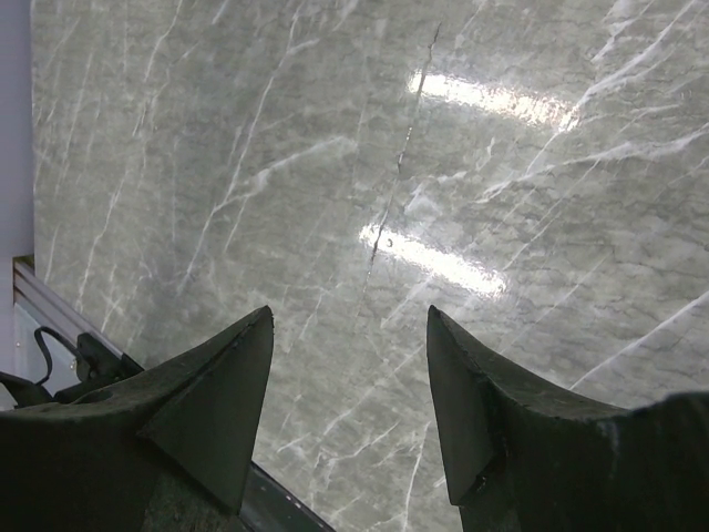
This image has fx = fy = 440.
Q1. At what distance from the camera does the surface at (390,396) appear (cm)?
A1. Approx. 31.4cm

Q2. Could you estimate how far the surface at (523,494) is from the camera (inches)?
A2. Approx. 2.4in

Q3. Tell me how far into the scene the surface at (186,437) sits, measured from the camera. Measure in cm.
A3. Approx. 7.9cm

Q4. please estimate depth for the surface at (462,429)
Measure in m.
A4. Approx. 0.091m

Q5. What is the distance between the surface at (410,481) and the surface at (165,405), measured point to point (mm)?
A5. Approx. 288mm

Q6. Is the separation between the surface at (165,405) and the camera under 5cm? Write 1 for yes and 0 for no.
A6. 0

